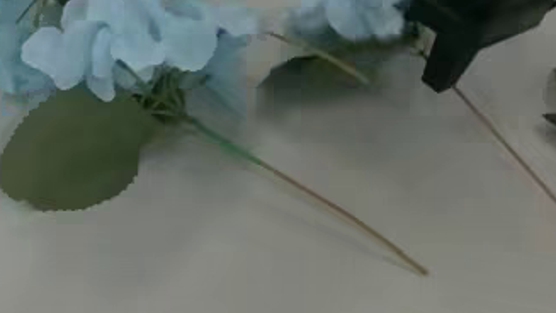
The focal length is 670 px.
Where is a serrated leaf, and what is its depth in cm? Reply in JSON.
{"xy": [79, 147], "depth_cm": 41.5}
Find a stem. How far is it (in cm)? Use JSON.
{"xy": [198, 125], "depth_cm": 45.1}
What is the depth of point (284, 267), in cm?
43.3
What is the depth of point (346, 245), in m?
0.45
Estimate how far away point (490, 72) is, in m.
0.58
